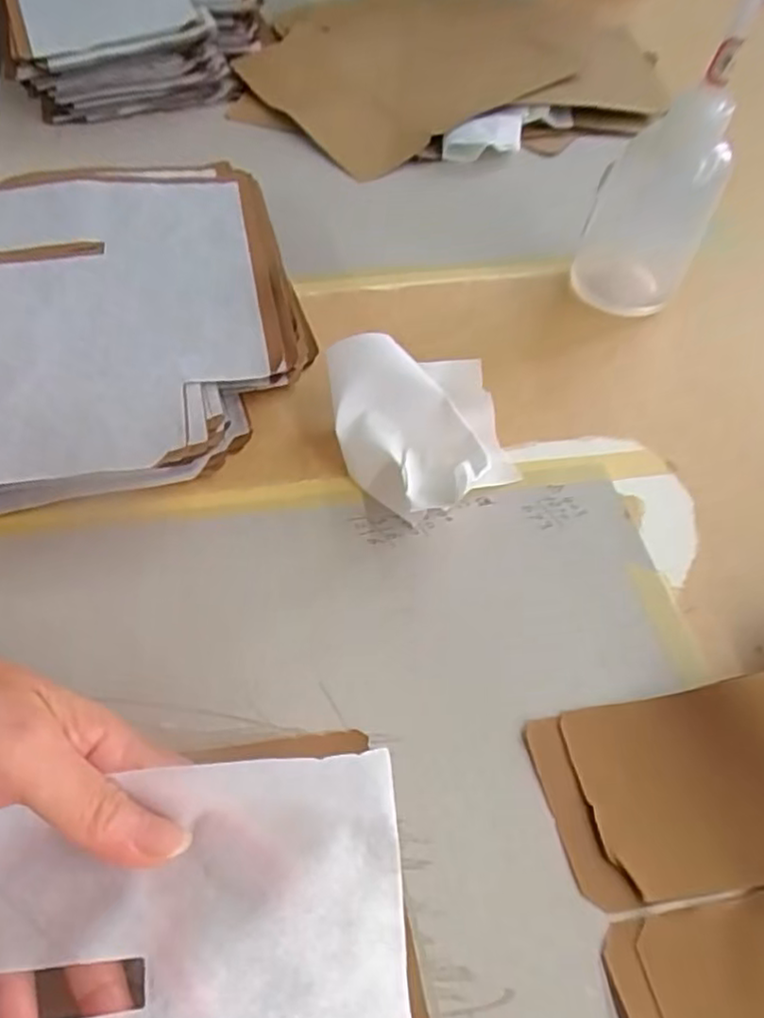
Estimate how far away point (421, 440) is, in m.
0.319
